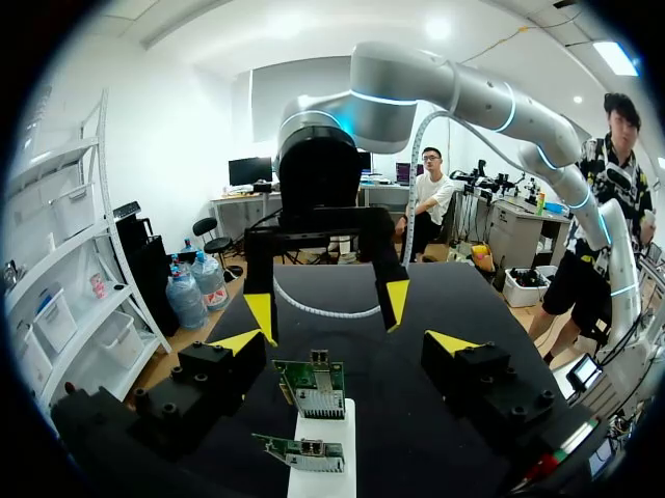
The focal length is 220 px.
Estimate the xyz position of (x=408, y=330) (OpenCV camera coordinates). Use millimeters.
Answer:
(130, 151, 397)

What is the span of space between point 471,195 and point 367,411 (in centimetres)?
239.8

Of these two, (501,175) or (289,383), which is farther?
(501,175)

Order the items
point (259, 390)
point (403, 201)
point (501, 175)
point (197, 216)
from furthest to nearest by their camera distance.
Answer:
point (403, 201)
point (197, 216)
point (501, 175)
point (259, 390)

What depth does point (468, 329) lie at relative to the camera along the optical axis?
37.6 centimetres

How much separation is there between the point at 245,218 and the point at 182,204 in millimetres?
1221

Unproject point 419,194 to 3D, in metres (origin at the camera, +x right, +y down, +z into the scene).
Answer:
(0.672, -0.520, 1.789)

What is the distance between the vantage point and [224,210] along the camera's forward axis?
8.686 feet

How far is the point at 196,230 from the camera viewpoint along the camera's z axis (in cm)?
178.5

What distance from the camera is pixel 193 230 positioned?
69.78 inches

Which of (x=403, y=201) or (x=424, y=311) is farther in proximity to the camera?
(x=403, y=201)

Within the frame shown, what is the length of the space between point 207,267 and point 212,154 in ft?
5.41

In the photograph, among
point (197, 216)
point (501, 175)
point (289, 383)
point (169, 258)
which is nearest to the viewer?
point (289, 383)

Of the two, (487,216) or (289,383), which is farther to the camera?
(487,216)

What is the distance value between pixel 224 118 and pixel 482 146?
3.55 m

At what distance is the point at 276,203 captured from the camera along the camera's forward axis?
2.90 meters

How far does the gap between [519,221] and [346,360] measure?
1831mm

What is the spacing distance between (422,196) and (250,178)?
2.12 metres

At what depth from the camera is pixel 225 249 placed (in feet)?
6.23

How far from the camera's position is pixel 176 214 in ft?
5.56

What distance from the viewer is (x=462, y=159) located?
245.5 centimetres

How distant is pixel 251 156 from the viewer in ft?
8.67

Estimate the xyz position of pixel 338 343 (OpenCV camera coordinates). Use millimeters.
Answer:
(-8, 166, 378)
